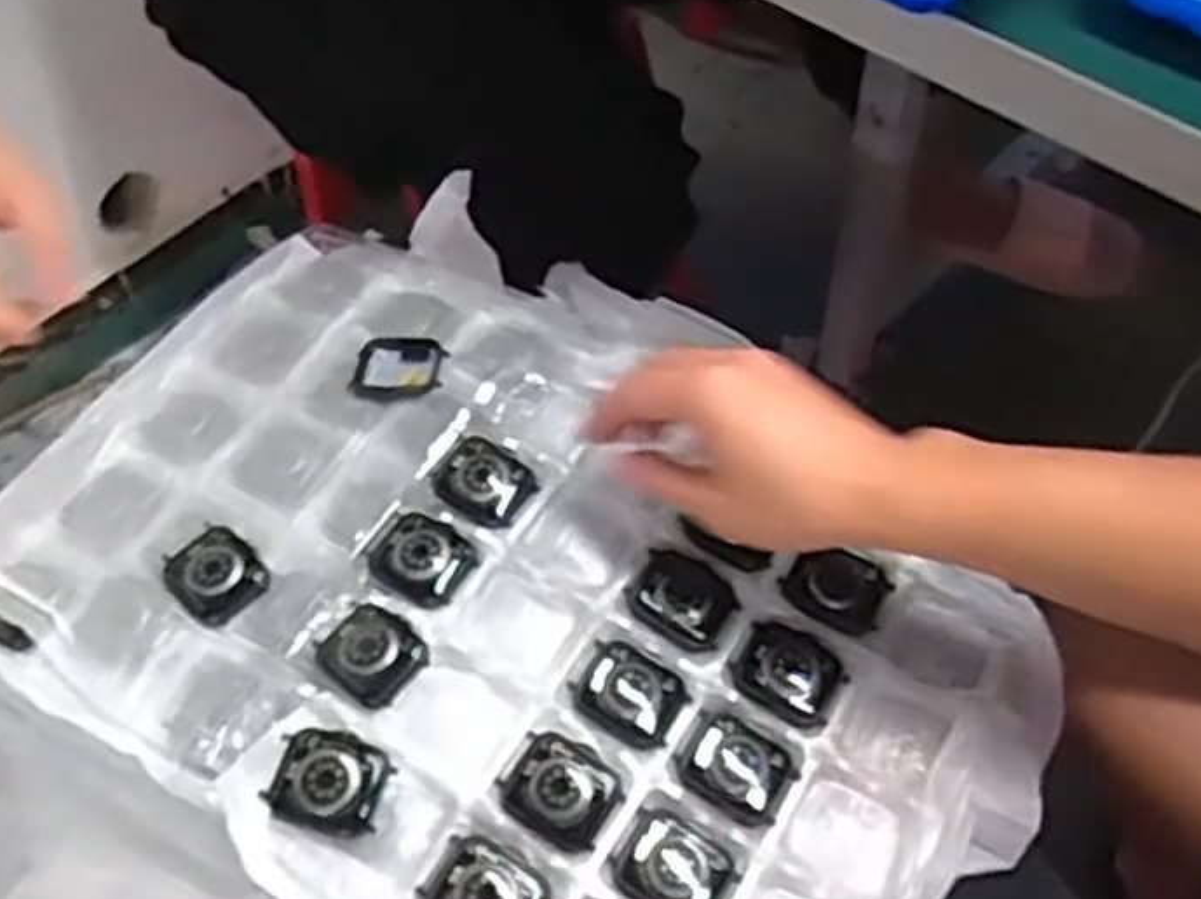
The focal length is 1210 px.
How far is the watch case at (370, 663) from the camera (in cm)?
53.0
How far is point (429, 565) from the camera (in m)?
0.55
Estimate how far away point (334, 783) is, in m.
0.49
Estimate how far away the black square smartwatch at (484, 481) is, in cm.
58.7
